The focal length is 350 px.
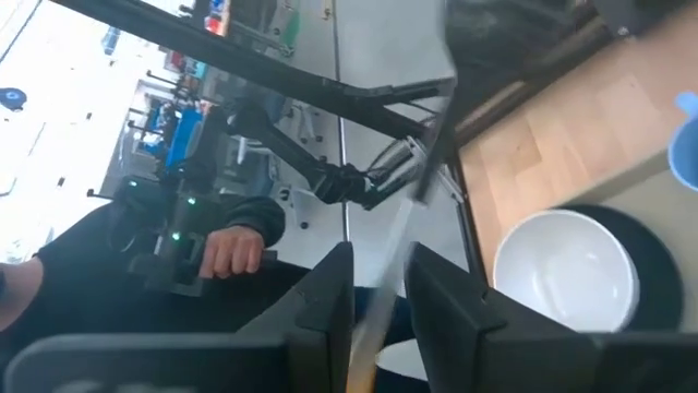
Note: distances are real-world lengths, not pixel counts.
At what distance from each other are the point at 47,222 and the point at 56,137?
2.543 feet

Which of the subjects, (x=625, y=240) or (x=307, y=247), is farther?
(x=307, y=247)

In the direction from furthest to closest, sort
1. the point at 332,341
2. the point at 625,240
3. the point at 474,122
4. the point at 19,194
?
the point at 19,194, the point at 474,122, the point at 625,240, the point at 332,341

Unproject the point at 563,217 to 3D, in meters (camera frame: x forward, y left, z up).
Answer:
(0.398, -0.247, -0.027)

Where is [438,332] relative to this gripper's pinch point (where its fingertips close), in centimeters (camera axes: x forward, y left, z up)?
(-3.0, -1.0, -1.3)

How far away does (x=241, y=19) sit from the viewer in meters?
3.667

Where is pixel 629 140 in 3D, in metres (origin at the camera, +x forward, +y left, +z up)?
(0.418, -0.341, 0.065)

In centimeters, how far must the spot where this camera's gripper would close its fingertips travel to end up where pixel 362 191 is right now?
72.1

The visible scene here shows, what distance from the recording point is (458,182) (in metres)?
0.640

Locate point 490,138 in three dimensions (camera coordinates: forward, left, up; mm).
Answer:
(604, -247, 97)

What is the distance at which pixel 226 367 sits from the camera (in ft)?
0.113

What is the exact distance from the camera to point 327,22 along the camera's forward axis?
3.565m

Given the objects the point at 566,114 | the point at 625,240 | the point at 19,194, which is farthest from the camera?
the point at 19,194

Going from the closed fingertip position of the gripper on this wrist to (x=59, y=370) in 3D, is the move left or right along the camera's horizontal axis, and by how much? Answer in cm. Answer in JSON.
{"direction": "left", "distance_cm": 3.9}

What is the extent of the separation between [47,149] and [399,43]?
315.7cm

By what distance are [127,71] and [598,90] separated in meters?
4.115

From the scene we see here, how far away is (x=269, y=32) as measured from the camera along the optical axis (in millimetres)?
3814

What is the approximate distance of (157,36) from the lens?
45.6 centimetres

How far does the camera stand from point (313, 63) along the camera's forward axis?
3.636m

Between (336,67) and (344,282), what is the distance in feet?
10.662

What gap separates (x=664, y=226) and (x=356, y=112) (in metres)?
0.420

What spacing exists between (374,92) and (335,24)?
10.755ft

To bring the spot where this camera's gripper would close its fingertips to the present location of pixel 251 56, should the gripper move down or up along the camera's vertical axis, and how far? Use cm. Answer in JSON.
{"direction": "up", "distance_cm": 21.3}

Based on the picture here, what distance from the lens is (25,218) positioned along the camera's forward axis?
9.469 feet

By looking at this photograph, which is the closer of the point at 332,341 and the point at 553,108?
the point at 332,341

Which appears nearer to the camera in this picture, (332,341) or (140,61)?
(332,341)

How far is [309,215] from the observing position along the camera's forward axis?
3.138 m
